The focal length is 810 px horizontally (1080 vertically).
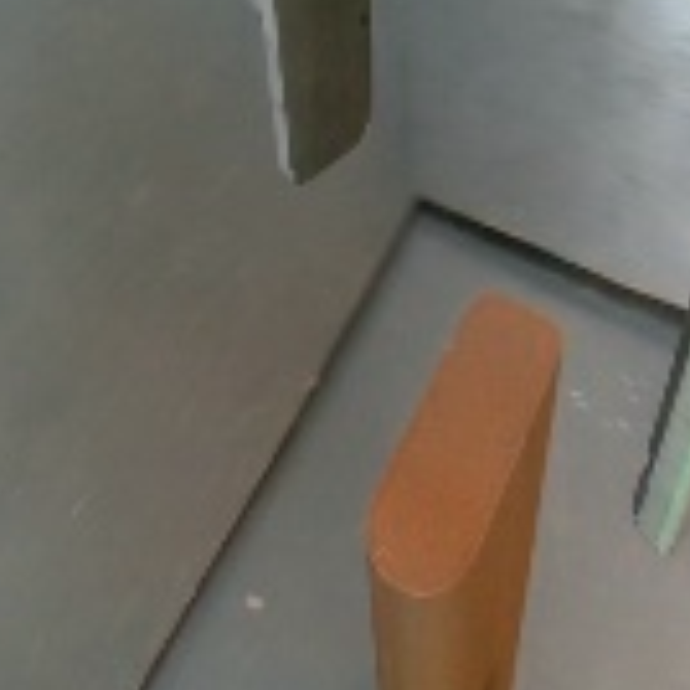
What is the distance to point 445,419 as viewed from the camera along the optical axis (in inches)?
6.84

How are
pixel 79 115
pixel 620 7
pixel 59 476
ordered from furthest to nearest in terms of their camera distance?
1. pixel 620 7
2. pixel 79 115
3. pixel 59 476

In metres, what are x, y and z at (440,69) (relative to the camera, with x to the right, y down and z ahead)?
(0.049, -0.105, 0.422)

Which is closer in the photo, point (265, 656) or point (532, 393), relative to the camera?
point (532, 393)

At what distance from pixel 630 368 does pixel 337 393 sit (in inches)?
5.43

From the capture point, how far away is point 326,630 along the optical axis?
0.315 meters

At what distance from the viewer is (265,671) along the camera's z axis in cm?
30.8

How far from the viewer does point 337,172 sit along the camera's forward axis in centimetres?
39.4

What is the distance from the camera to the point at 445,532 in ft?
0.523

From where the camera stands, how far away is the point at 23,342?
0.296 meters

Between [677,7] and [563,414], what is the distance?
15.3cm

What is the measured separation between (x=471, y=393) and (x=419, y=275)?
0.777 feet

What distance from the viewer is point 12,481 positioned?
0.286 meters

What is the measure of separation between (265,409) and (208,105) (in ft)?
0.324

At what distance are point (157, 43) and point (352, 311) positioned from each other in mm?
120

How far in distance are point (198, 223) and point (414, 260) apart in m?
0.119

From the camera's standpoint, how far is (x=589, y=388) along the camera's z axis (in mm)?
366

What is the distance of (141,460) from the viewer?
314 millimetres

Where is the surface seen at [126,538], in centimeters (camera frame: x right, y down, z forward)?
(-8.1, 5.5, 30.6)

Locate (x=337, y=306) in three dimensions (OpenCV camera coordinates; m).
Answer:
(-0.003, -0.013, 0.383)

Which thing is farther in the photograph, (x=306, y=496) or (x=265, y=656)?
(x=306, y=496)

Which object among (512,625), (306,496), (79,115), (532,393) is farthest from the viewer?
(306,496)

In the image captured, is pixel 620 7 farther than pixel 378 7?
No
